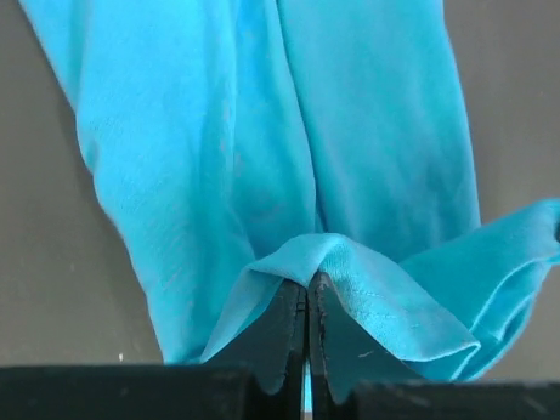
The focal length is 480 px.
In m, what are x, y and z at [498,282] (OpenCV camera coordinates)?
(0.083, 0.027, 0.174)

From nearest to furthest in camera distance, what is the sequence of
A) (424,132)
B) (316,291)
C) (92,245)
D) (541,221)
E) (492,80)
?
(316,291), (541,221), (92,245), (424,132), (492,80)

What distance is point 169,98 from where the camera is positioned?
0.19 m

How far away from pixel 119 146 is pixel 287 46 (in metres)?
0.09

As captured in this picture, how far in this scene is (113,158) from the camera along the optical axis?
187mm

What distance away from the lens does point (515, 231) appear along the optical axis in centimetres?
18.2

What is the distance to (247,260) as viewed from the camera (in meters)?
0.20

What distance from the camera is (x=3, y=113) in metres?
0.19

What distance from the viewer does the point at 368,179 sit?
23.7 cm

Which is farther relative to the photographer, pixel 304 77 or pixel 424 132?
pixel 424 132

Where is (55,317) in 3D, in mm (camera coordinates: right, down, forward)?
(-93, 45, 200)

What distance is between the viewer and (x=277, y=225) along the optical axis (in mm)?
215

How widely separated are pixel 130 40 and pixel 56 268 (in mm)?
96

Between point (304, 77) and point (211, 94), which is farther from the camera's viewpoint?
point (304, 77)

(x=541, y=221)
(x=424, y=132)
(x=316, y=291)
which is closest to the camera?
(x=316, y=291)

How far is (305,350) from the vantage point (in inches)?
3.52

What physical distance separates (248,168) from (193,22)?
6.2 centimetres

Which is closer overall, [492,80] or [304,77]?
[304,77]

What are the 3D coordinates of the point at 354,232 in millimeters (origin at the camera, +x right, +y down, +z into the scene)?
(37, 11, 234)

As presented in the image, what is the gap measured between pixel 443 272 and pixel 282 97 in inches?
4.02

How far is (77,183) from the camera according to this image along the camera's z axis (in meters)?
0.20

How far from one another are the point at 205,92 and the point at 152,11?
3.5 centimetres

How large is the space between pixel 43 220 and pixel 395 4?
0.605ft
